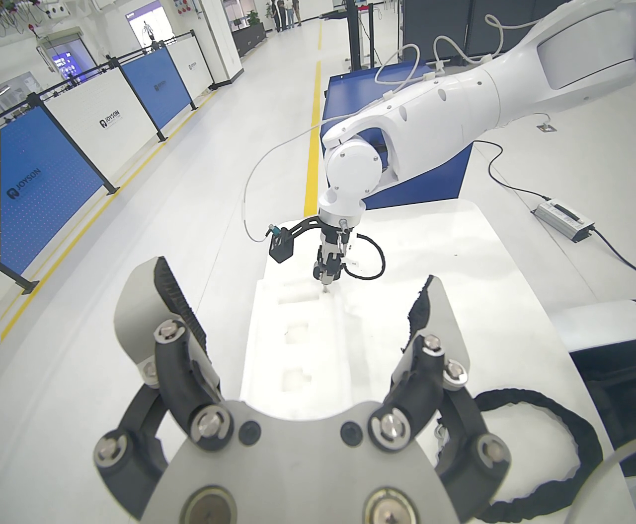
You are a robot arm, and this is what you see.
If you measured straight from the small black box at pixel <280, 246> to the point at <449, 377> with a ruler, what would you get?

13.8 in.

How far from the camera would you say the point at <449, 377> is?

3.1 in.

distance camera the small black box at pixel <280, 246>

16.2 in.

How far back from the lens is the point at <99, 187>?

106.4 in.

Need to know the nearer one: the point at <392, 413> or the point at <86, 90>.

The point at <392, 413>.

